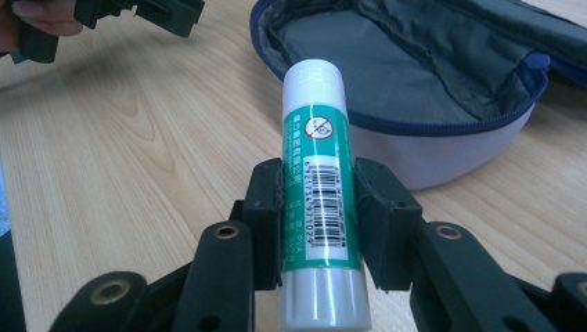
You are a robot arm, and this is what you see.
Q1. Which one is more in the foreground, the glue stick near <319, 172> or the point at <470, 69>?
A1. the glue stick near <319, 172>

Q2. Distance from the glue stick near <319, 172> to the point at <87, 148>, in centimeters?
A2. around 21.3 cm

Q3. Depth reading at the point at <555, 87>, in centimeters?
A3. around 21.0 cm

